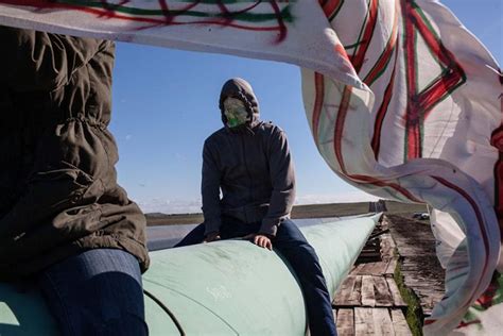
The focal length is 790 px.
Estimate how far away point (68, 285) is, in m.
2.382
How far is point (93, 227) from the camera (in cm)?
242.1
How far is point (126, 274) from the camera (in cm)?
244.6
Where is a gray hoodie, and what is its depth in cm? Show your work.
Pixel: (246, 169)
Edge pixels: (241, 79), (259, 232)
Span in pixels = √((259 − 241)² + (232 − 79)²) = 154 px
Actual span ≈ 75.0 cm
Distance = focal length × actual span ÷ span in pixels = 790 × 75.0 ÷ 154 = 384.7 cm
